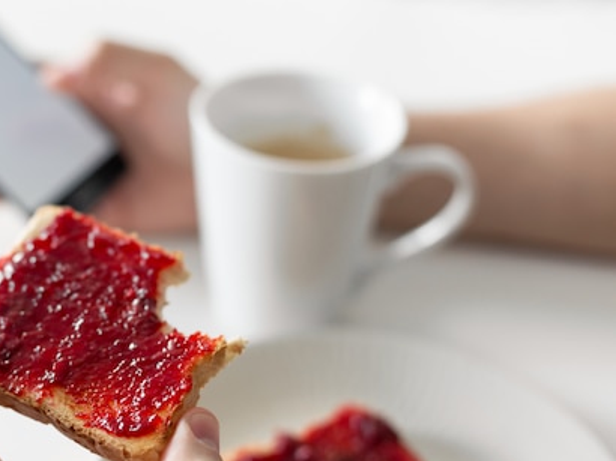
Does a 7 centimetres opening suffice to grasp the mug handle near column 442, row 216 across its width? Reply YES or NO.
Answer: YES
